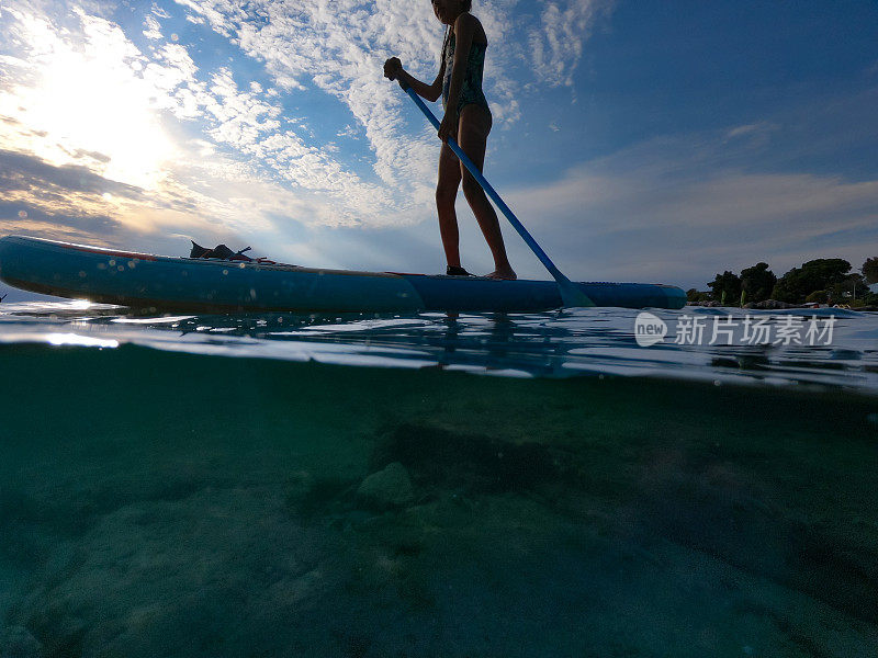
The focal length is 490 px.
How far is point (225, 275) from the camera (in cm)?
173.0
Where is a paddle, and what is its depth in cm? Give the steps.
Position in the image: (561, 280)
Endpoints: (405, 87), (581, 304)
Span in pixels = √((581 - 405)² + (304 - 87)²) = 279 px
True span ≈ 121.1 cm
Distance = focal length · true span / span in pixels = 490 · 121.1 / 279 = 212.7 cm
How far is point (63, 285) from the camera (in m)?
1.707
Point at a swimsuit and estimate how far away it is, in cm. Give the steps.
Position in the image: (469, 75)
Endpoints: (452, 27), (469, 103)
Span in pixels = √((469 - 452)² + (103 - 27)²) = 78 px
True span ≈ 34.3 cm
Distance = focal length · true span / span in pixels = 490 · 34.3 / 78 = 215.5 cm
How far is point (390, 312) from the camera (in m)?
1.897
